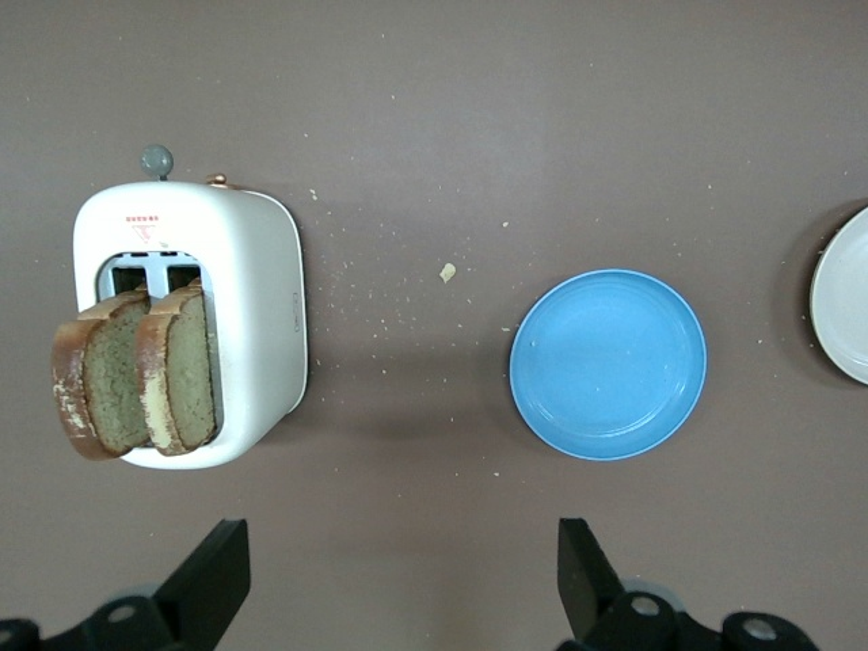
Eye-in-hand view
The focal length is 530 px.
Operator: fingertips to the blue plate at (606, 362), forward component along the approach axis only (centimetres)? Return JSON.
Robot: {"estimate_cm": 38.2}
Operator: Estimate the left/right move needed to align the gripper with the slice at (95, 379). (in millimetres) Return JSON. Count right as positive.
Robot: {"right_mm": -208}
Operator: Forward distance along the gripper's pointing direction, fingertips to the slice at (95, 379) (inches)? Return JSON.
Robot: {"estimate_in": 6.7}
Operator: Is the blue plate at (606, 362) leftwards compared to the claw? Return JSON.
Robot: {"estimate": false}
